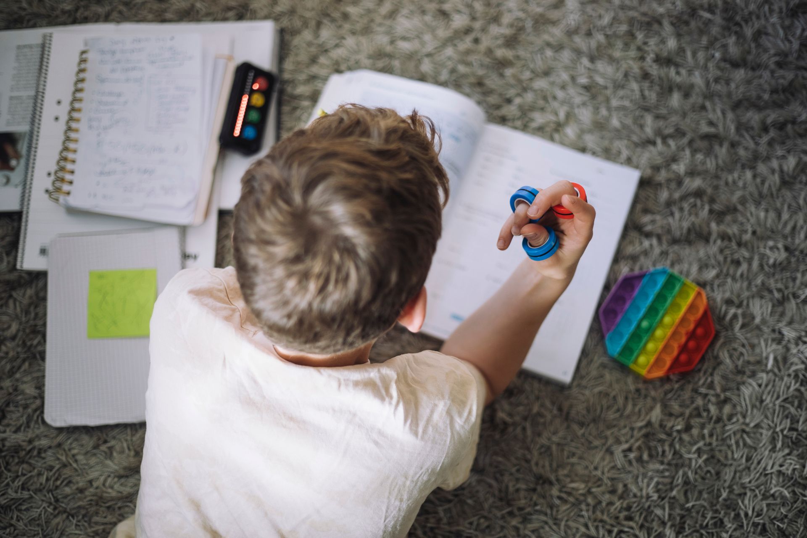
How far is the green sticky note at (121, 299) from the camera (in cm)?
73.5
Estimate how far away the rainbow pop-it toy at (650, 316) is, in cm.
71.8
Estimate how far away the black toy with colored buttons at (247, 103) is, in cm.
77.7
